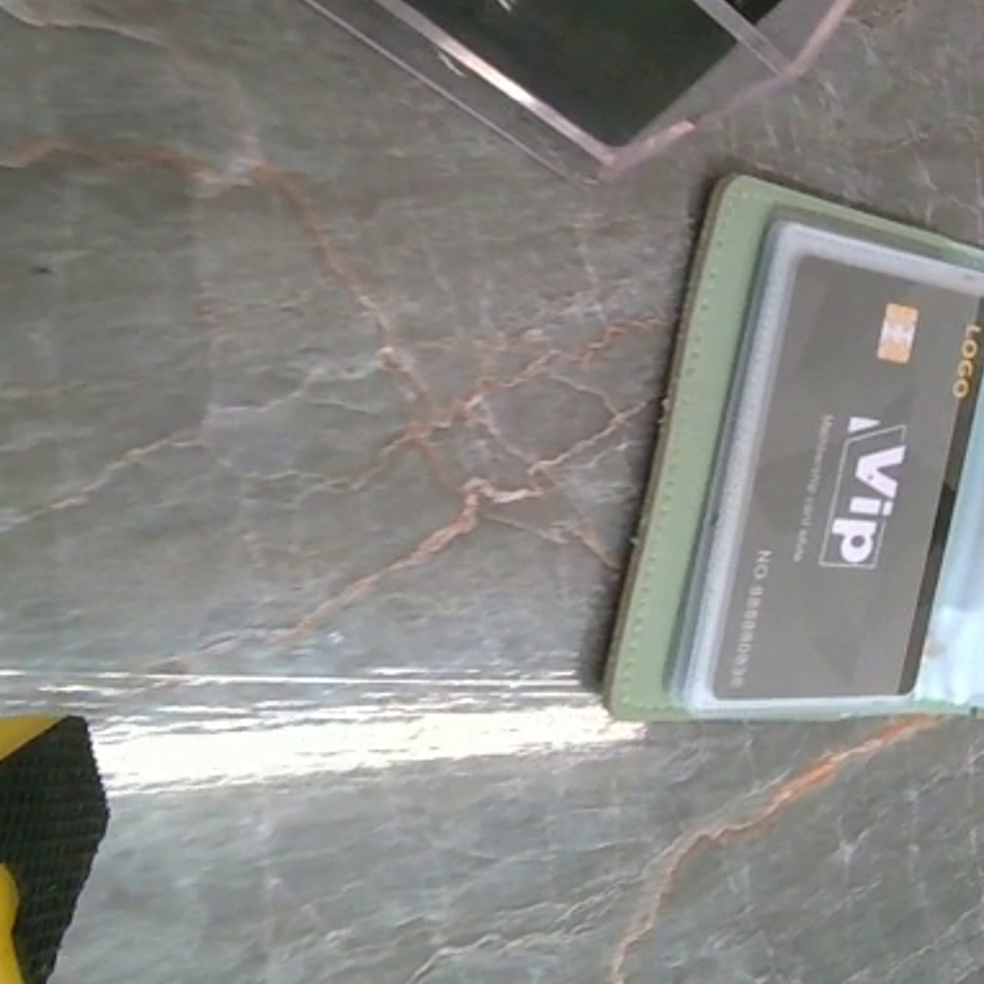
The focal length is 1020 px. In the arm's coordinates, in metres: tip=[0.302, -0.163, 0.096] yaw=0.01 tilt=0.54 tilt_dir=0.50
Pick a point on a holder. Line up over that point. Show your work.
Holder: pixel (665, 516)
Where the gripper would land: (355, 512)
Offset right in the picture ≈ 0.056 m
Offset up in the picture ≈ -0.009 m
Picture right, in the arm's axes = (cos(yaw), sin(yaw)) = (cos(0.01), sin(0.01)) = (1.000, 0.010)
Picture up, in the arm's axes = (-sin(yaw), cos(yaw)) = (-0.010, 1.000)
Move = offset right × picture right + offset up × picture up = 0.056 × (1.000, 0.010) + (-0.009) × (-0.010, 1.000) = (0.056, -0.008) m
New position = tip + move = (0.302, -0.163) + (0.056, -0.008) = (0.358, -0.171) m
Length of the move = √(0.056² + (-0.008)²) = 0.057 m
Lined up already (within 0.02 m)? 0.057 ≥ 0.02, so no
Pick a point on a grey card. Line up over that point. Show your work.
Grey card: pixel (848, 480)
Where the gripper would land: (355, 512)
Offset right in the picture ≈ 0.094 m
Offset up in the picture ≈ -0.006 m (as if seen from straight overhead; perspective puts the point's pixel above the landing spot)
Picture right, in the arm's axes = (cos(yaw), sin(yaw)) = (cos(0.01), sin(0.01)) = (1.000, 0.010)
Picture up, in the arm's axes = (-sin(yaw), cos(yaw)) = (-0.010, 1.000)
Move = offset right × picture right + offset up × picture up = 0.094 × (1.000, 0.010) + (-0.006) × (-0.010, 1.000) = (0.094, -0.005) m
New position = tip + move = (0.302, -0.163) + (0.094, -0.005) = (0.396, -0.168) m
Length of the move = √(0.094² + (-0.005)²) = 0.094 m
Lined up already (within 0.02 m)? 0.094 ≥ 0.02, so no
